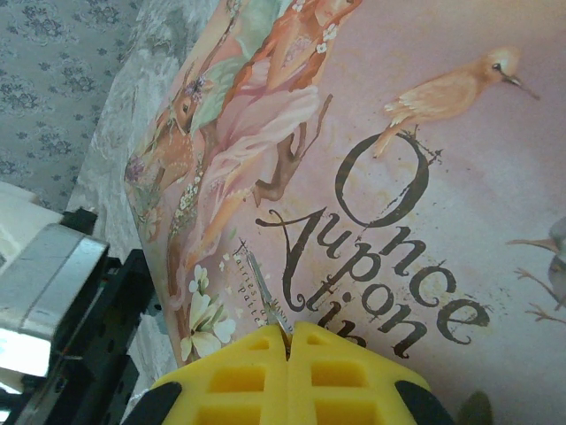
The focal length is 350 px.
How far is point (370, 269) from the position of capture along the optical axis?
9.1 centimetres

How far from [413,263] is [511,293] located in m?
0.021

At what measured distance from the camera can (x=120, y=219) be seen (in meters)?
0.414

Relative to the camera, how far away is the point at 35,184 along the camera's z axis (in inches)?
23.20

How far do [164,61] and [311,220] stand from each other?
0.385 metres

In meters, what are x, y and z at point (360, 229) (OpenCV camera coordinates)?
(0.021, 0.005, 0.095)

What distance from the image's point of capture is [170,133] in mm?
178

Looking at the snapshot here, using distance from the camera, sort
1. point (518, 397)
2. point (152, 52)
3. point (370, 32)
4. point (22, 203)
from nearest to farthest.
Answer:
point (518, 397)
point (370, 32)
point (22, 203)
point (152, 52)

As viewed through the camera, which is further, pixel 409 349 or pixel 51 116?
pixel 51 116

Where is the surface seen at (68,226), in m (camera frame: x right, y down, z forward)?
(-0.081, 0.005, 0.129)

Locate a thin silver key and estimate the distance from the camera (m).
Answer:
(266, 297), 0.115 m

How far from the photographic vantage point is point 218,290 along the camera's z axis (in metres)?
0.132

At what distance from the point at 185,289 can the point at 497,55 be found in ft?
0.436

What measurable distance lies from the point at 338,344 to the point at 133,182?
0.530ft

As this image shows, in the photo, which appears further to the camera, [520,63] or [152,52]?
[152,52]

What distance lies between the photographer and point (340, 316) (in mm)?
94

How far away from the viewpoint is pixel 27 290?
110 mm

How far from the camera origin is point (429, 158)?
0.085 meters
